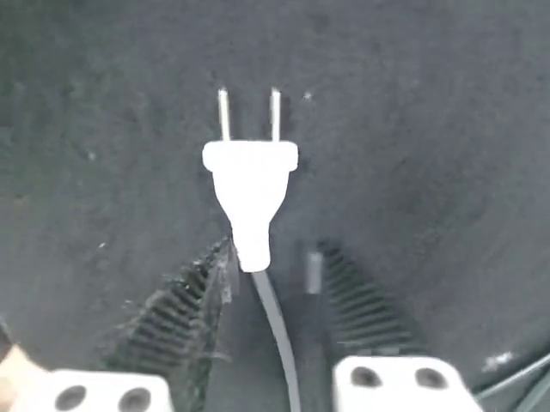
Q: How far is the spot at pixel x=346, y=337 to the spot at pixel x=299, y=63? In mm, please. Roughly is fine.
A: about 69 mm
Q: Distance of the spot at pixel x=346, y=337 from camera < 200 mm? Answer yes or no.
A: yes
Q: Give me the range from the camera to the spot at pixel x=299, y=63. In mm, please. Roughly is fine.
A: about 102 mm
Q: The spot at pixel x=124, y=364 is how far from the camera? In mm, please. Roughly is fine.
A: about 79 mm
